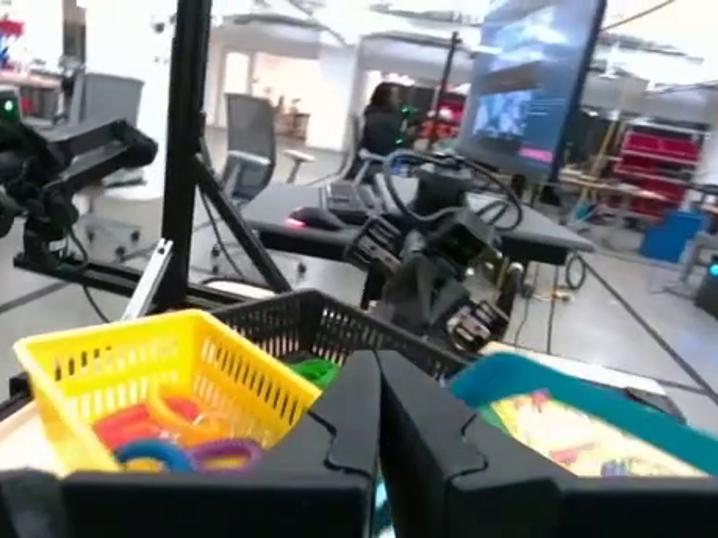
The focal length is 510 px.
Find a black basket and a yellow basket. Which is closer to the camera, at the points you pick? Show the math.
Black basket: at (301, 322), depth ≈ 41.2 cm
Yellow basket: at (96, 366), depth ≈ 29.3 cm
Depths: 29.3 < 41.2
Closer to the camera: yellow basket
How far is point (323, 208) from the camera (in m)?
1.324
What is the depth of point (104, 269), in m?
0.841
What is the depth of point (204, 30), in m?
0.658
